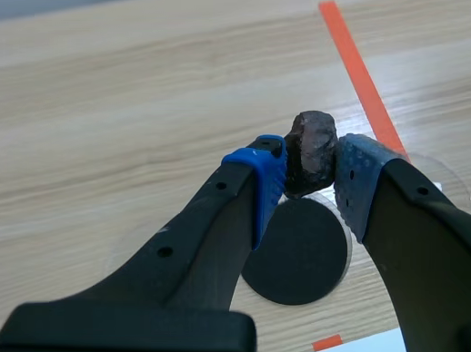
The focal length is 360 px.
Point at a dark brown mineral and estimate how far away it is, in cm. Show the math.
Position in the image: (311, 152)
Edge pixels: (311, 111), (311, 192)
Span in the image = 192 − 111 = 81 px
Actual span ≈ 3.2 cm
Depth = focal length × actual span / span in the image = 360 × 3.2 / 81 = 14.2 cm
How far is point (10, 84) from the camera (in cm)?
34.2
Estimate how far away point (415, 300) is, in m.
0.099
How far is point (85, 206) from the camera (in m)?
0.286
